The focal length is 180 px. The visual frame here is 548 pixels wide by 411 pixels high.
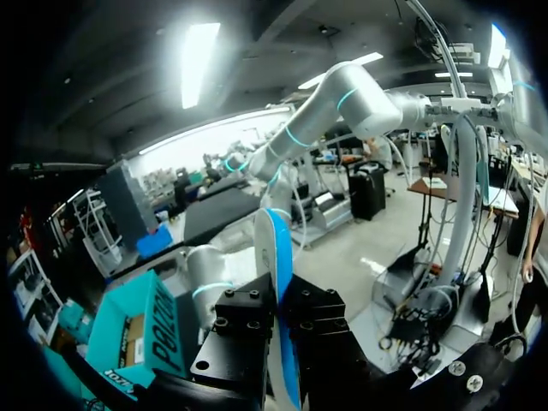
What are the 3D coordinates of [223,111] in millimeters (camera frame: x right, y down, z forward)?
(-1628, -2850, 4494)

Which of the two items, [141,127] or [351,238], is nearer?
[351,238]

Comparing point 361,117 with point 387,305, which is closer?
point 361,117

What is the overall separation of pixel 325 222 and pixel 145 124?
525.6 cm

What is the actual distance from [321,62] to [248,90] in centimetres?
208.3

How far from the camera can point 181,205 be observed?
433.6 centimetres

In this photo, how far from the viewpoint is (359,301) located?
109.4 cm

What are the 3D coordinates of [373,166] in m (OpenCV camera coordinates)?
(1.190, -0.554, 2.021)

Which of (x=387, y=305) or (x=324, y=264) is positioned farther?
(x=324, y=264)

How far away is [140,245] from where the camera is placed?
3.600 feet

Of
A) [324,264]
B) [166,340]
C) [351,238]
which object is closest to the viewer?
[166,340]

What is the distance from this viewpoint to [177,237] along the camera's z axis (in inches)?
48.65

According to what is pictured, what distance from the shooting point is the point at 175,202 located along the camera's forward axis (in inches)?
174.47

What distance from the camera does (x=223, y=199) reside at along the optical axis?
1937 millimetres

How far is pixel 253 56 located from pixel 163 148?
3.673 m

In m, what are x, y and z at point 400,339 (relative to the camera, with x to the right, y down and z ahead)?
(0.651, 0.696, 0.619)

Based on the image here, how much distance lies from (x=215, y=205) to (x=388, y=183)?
295.8cm

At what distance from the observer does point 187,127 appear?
4267 mm

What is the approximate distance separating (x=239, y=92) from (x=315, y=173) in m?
3.786

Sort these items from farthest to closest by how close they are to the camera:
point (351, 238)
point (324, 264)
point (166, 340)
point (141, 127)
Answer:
point (141, 127), point (351, 238), point (324, 264), point (166, 340)

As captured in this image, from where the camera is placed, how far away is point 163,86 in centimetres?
235.6

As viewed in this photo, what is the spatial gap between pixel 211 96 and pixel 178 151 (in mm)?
1912

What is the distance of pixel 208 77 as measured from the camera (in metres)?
2.592
